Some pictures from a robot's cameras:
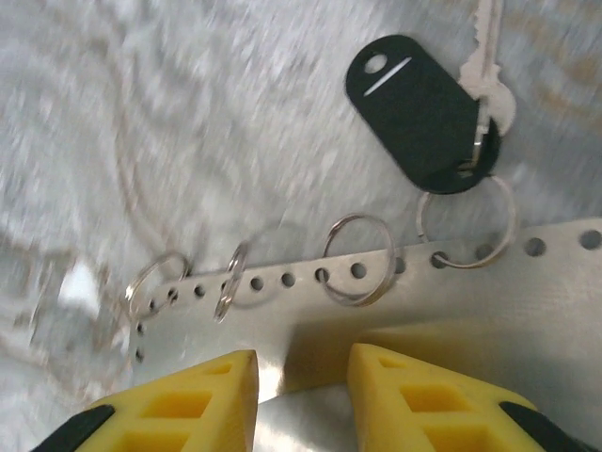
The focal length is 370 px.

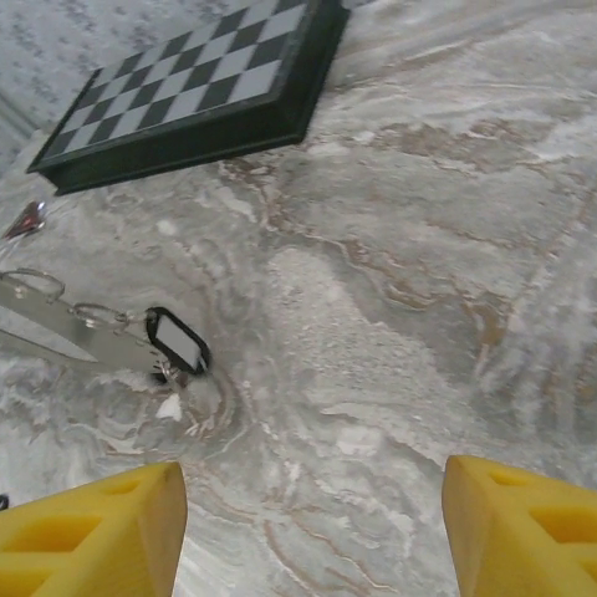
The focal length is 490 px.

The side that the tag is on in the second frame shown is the left.
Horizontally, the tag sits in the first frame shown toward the right.
